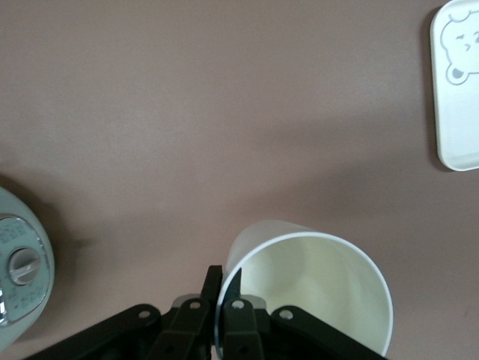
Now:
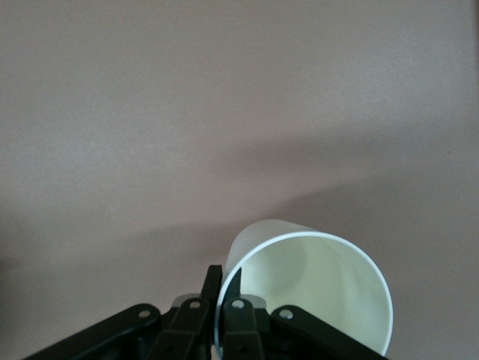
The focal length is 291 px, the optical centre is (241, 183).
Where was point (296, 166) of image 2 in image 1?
[289, 178]
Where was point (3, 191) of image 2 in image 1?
[87, 192]
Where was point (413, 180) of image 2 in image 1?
[374, 189]
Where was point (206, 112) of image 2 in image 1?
[226, 140]
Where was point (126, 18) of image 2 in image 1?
[172, 74]
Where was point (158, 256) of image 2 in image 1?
[191, 239]
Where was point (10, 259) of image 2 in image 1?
[91, 238]
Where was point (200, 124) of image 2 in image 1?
[222, 148]
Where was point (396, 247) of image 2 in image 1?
[360, 236]
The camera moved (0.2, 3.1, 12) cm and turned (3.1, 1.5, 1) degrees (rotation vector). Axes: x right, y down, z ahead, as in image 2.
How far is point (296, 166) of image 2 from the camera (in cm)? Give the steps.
In image 1: (289, 178)
Lens distortion: small
With the camera's turn undone = (289, 178) rotated by (-3.1, -1.5, -1) degrees = (281, 193)
Disparity in y = 193 - 166 = 27 px
Pixels from centre = 193 - 183 = 10 px
Depth = (focal length * move down - pixels from centre * move ahead) / disparity = (291 * 3.1 - 10 * 12) / 27 = (902.1 - 120) / 27 = 782.1 / 27 = 29.0 cm
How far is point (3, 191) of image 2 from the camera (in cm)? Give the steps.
In image 1: (87, 192)
Lens distortion: small
With the camera's turn undone = (87, 192) rotated by (-3.1, -1.5, -1) degrees = (77, 211)
Disparity in x = 77 - 3 = 74 px
Pixels from centre = 77 - 241 = -164 px
Depth = (focal length * move right - pixels from centre * move ahead) / disparity = (291 * 0.2 - (-164) * 12) / 74 = (58.2 - (-1968)) / 74 = 2026.2 / 74 = 27.4 cm
